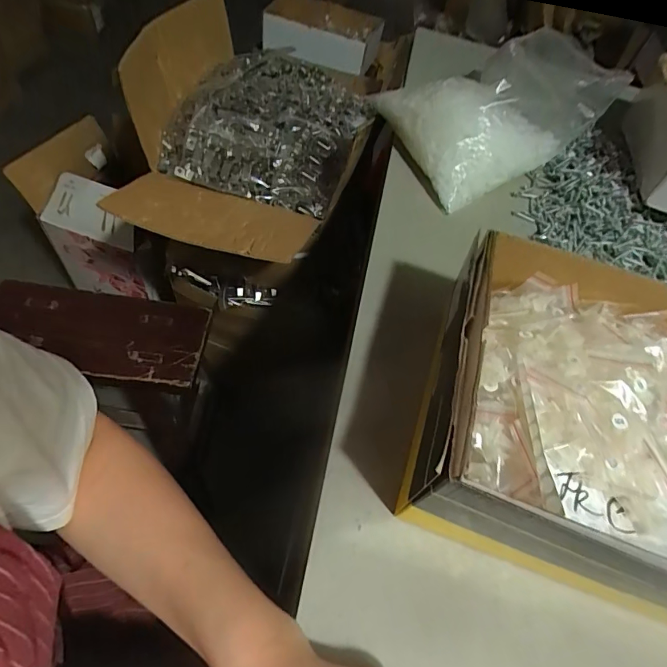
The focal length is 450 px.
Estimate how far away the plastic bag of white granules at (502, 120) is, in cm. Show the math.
Opposite edges: (429, 182), (631, 73)
Real span ≈ 29.3 cm
Span in the image = √((631 − 429)² + (182 − 73)²) = 230 px
Distance = focal length × real span ÷ span in the image = 450 × 29.3 ÷ 230 = 57.3 cm
